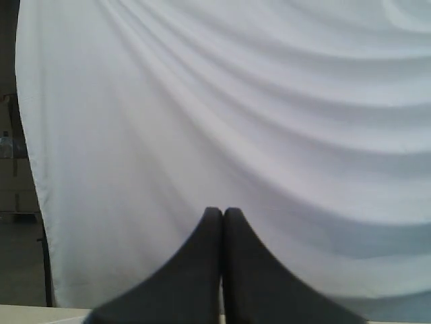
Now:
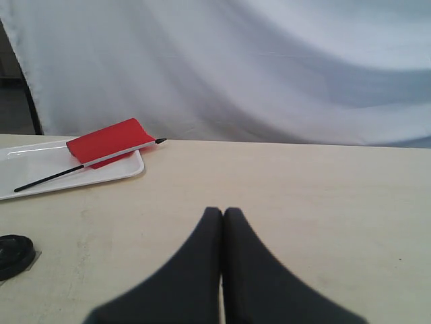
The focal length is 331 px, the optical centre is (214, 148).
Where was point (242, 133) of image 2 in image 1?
hidden
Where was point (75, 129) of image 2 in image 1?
[85, 279]
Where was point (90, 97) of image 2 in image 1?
[104, 250]
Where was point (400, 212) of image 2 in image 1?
out of view
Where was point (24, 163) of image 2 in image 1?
out of view
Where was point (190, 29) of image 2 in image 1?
[199, 190]
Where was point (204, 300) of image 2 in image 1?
on the gripper
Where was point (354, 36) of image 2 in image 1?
[345, 194]
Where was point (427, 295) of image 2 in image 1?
out of view
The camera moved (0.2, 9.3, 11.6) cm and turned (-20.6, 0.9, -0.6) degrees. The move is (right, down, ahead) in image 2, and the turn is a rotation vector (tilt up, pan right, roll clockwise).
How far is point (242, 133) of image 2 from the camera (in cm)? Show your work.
Same point in image 1: hidden, so can't triangulate
Estimated depth ~ 117.7 cm
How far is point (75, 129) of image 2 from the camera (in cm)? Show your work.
Same point in image 1: (85, 279)
Lens distortion: small
Without the rotation = (85, 279) rotated by (20.6, -0.9, 0.6) degrees = (87, 153)
Disparity in y = 153 - 129 = 24 px
Pixels from centre = 153 - 148 = 5 px
Depth = (focal length * move down - pixels from centre * move ahead) / disparity = (331 * 9.3 - 5 * 11.6) / 24 = (3078.3 - 58) / 24 = 3020.3 / 24 = 125.8 cm
